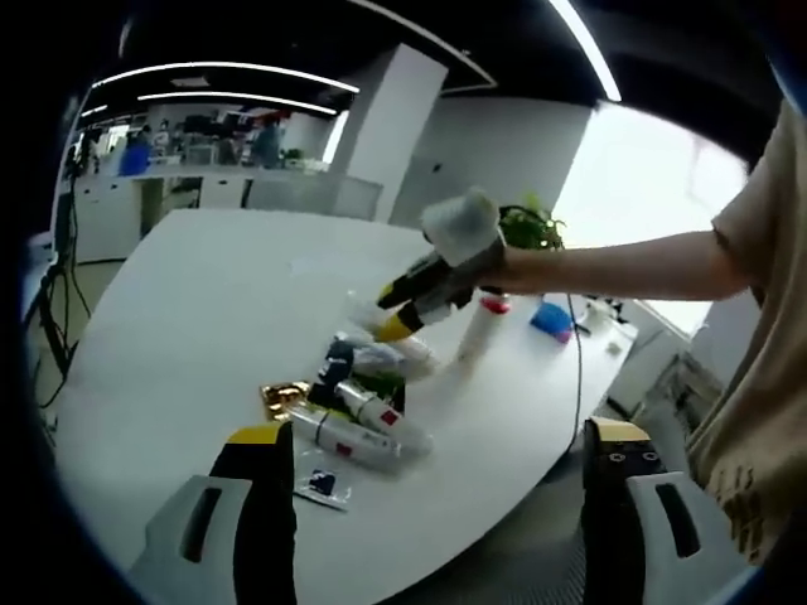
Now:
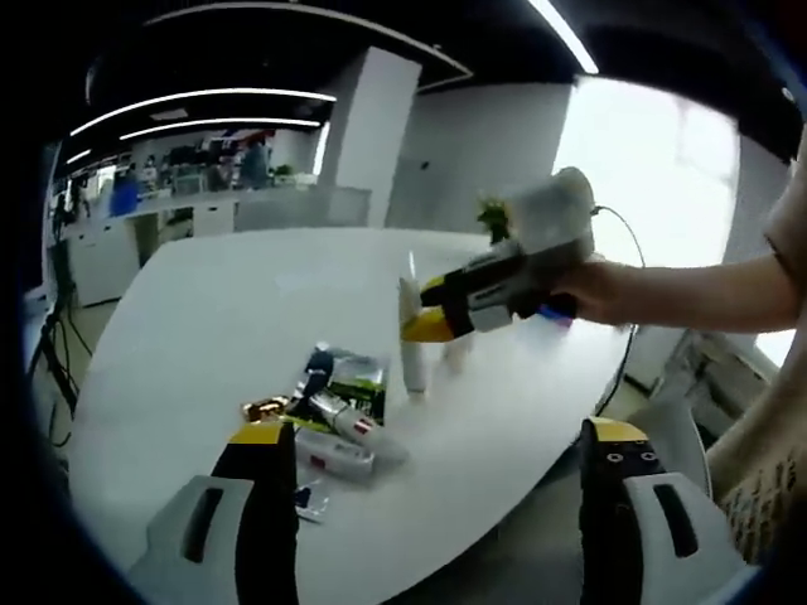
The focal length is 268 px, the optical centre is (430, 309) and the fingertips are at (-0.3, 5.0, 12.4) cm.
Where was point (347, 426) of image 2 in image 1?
[373, 416]
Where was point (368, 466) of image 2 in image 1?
[396, 456]
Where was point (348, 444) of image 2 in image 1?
[374, 433]
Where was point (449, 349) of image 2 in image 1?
[465, 352]
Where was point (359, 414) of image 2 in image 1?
[385, 405]
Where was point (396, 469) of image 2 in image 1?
[421, 459]
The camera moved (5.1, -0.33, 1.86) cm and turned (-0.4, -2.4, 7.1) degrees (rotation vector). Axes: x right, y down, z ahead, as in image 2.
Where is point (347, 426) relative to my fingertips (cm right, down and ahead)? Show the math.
Match in image 1: (373, 416)
Lens distortion: too large to triangulate
Depth by eye ≈ 24.4 cm
Right of the camera ≈ -8.5 cm
Down from the camera ≈ 11.9 cm
Offset = (right, down, depth) − fingertips = (-8.5, 11.9, 24.4) − (-0.3, 5.0, 12.4) = (-8.2, 6.9, 12.0) cm
Would closing now pinch that exact spot? no
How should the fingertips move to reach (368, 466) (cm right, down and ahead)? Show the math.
Match in image 1: (396, 456)
Lens distortion: too large to triangulate
Depth by eye ≈ 21.3 cm
Right of the camera ≈ -5.8 cm
Down from the camera ≈ 14.6 cm
Offset = (right, down, depth) − fingertips = (-5.8, 14.6, 21.3) − (-0.3, 5.0, 12.4) = (-5.5, 9.6, 8.9) cm
Would closing now pinch that exact spot? no
